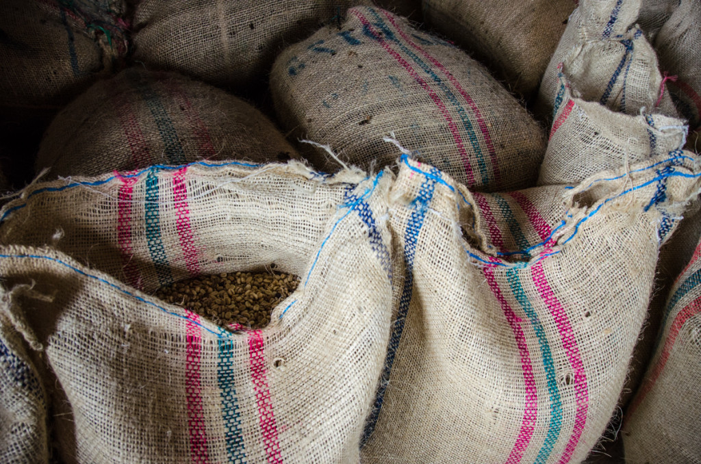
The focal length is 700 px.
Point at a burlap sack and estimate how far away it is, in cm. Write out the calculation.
Position in the image: (403, 102)
Opposite edges: (276, 59), (544, 150)
Span in pixels = sqrt((544 - 276)**2 + (150 - 59)**2) = 283 px
Actual span ~ 62.0 cm
Distance = focal length * actual span / span in pixels = 700 * 62.0 / 283 = 153.4 cm
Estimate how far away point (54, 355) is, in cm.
109.2
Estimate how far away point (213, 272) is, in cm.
135.6
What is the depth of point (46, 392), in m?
1.102
